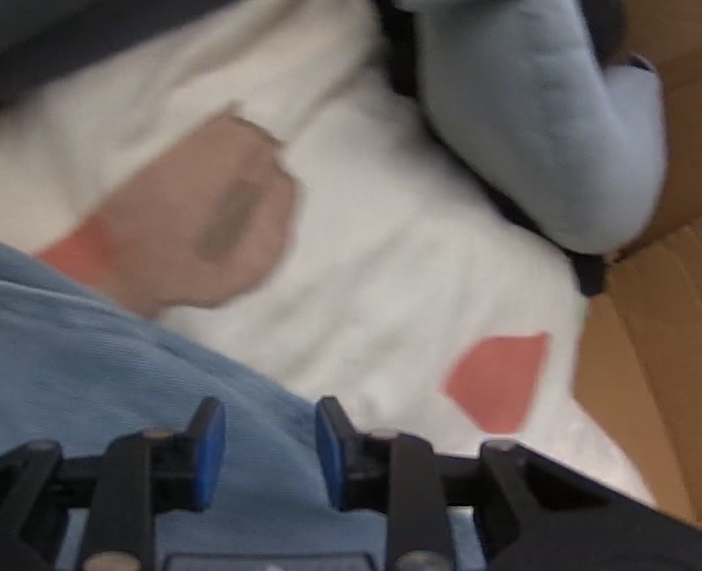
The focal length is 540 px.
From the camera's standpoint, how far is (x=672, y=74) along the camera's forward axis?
0.336 meters

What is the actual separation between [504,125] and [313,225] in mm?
93

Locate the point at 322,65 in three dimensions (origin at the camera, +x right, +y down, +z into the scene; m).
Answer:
(-0.011, -0.101, 0.236)

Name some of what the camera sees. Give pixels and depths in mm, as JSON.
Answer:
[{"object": "grey-blue plush toy", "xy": [512, 15], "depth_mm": 187}]

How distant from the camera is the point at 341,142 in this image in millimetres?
233

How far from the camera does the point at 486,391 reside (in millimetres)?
246

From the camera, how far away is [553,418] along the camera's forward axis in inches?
10.93

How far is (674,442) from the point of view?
0.448 meters

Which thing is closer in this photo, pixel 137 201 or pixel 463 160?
pixel 137 201

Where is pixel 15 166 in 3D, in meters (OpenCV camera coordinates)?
(-0.143, -0.052, 0.198)

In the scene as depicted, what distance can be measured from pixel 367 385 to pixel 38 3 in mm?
195

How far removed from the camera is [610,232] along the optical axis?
27.6 cm

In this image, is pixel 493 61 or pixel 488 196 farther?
pixel 488 196

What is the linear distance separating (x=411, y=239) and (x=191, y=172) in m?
0.095

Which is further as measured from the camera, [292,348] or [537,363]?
[537,363]

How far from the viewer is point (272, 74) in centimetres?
22.4

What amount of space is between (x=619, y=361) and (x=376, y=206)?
33.3 centimetres

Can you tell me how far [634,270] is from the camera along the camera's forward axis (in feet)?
1.468
